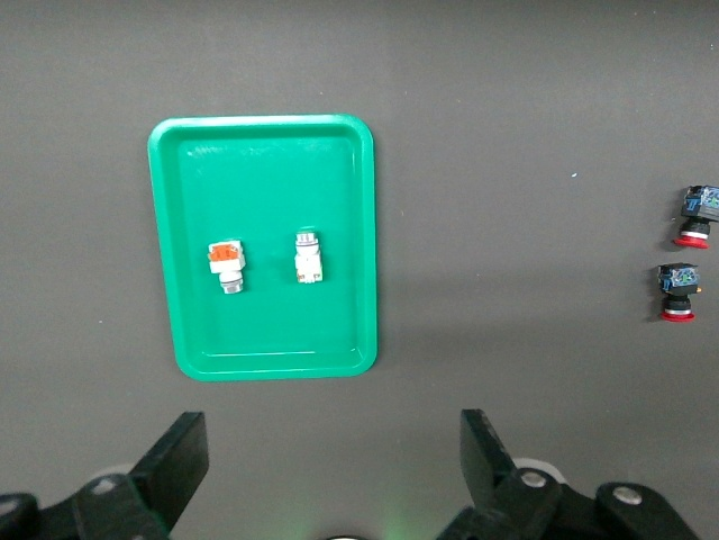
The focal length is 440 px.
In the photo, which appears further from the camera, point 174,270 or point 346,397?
point 346,397

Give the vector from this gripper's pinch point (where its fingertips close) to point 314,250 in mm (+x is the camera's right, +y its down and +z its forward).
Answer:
(-50, -92, 373)

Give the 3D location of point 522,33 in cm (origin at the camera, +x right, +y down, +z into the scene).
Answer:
(19.1, -28.8, 51.4)

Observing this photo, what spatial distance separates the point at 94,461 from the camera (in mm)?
630

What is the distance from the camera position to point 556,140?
1.789ft

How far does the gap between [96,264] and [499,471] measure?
1.942 feet

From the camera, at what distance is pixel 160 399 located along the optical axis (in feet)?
2.001

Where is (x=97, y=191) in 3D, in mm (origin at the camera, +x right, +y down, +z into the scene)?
(-332, -103, 539)

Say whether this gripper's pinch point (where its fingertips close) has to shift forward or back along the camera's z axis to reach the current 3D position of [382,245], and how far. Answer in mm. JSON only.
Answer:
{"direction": "forward", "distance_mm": 405}

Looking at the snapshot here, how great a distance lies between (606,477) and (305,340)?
515mm

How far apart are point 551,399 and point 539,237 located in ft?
0.796

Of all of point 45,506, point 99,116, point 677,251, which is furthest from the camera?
point 45,506

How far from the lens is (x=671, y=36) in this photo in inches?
20.53

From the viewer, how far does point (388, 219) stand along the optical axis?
562mm

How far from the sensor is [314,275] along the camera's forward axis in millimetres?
538

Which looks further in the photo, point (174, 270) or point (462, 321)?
point (462, 321)

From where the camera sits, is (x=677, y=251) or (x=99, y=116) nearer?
(x=99, y=116)

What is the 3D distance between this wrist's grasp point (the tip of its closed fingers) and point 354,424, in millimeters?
491

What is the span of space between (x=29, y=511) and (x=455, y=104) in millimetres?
540

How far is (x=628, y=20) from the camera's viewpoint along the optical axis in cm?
51.6

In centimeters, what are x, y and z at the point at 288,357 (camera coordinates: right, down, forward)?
(-10.2, 11.2, 59.4)

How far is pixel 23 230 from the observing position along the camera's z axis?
0.546m

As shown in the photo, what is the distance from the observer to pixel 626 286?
595mm

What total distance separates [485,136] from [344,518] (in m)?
0.592

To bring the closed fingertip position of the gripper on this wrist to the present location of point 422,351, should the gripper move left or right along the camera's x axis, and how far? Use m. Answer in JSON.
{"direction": "right", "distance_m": 0.094}

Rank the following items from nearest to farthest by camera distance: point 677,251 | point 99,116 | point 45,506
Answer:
point 99,116 < point 677,251 < point 45,506

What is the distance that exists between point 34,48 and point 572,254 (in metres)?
0.705
